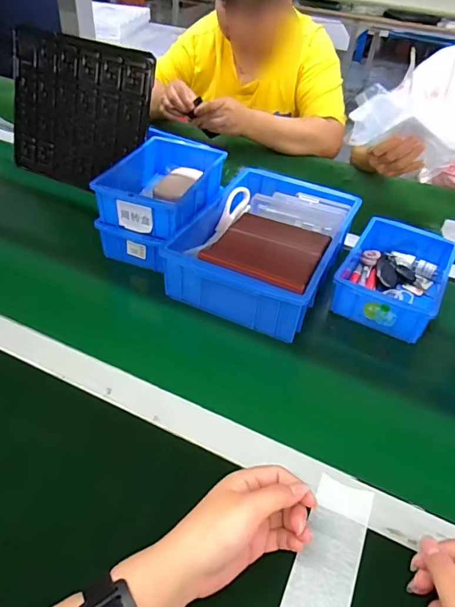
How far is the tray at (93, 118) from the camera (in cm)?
79.8
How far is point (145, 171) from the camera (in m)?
0.648
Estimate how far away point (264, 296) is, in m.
0.622
